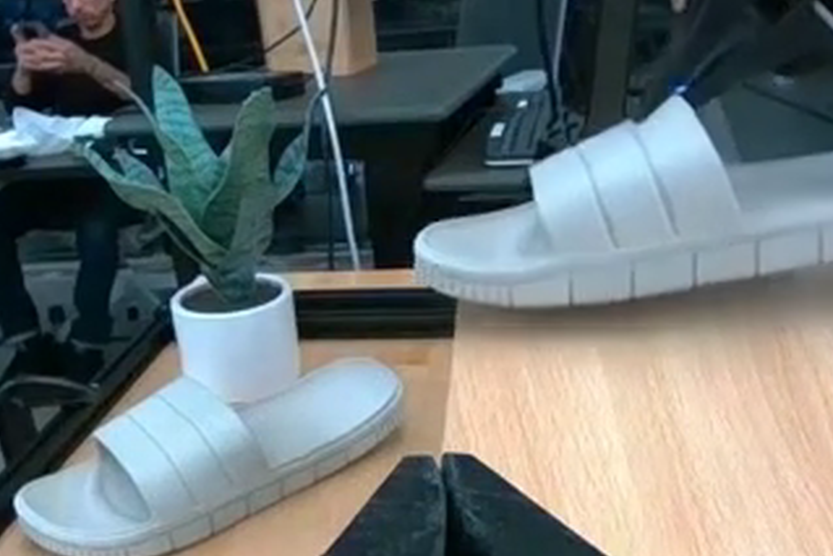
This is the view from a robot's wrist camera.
the strap at [178, 442] breadth ... 7.1 centimeters
